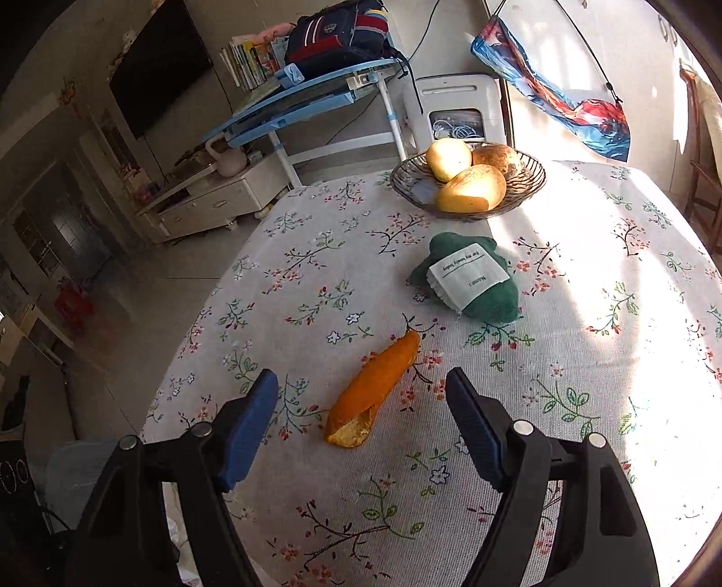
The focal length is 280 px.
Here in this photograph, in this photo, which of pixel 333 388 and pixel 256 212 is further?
pixel 256 212

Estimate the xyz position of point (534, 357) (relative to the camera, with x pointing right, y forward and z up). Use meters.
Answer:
(0.086, 0.116, -0.027)

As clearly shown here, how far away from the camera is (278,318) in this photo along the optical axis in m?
0.193

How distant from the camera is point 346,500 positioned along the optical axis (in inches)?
3.99

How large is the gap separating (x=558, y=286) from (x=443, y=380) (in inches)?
3.62

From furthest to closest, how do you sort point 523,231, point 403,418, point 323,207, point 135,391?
point 135,391, point 323,207, point 523,231, point 403,418

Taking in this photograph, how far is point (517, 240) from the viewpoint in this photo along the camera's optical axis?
170mm

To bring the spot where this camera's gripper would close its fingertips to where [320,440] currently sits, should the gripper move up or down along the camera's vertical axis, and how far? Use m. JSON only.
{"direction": "down", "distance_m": 0.031}

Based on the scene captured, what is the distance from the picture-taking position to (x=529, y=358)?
0.117 meters

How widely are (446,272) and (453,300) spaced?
1.5 centimetres

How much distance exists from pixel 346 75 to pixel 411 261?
0.752 meters

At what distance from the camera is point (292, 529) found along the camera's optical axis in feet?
0.313

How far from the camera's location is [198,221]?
4.920ft

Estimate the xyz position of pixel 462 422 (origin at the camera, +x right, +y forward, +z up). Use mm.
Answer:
(36, 89, -43)

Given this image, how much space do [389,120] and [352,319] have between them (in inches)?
39.43

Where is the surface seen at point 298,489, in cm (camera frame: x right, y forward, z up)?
(-3.0, 11.0, -9.0)

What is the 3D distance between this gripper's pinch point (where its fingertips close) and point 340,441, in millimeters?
32

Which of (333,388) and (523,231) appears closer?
(333,388)

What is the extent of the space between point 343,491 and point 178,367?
17.1 cm

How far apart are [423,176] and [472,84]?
79.5cm

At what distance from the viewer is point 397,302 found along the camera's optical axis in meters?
0.169

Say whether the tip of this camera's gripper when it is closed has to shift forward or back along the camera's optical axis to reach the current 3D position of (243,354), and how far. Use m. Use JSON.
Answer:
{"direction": "forward", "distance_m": 0.050}

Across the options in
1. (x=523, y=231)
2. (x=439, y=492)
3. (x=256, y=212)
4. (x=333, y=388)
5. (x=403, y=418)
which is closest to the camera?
(x=439, y=492)

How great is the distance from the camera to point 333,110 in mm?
1081

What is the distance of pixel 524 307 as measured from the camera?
5.37 inches

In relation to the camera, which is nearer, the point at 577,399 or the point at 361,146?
the point at 577,399

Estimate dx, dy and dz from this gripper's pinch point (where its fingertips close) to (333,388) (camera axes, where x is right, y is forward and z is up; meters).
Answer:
(-0.016, 0.014, -0.009)
